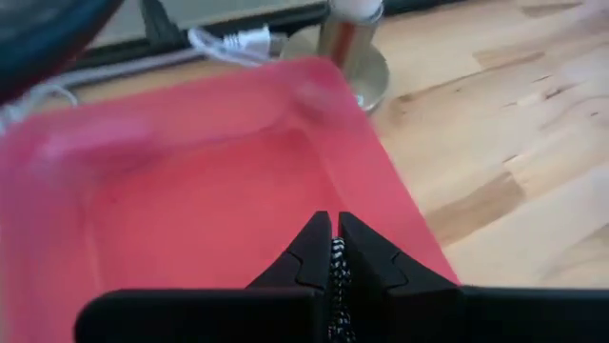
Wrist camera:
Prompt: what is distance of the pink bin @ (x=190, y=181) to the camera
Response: 22.4 cm.

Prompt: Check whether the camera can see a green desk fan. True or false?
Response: False.

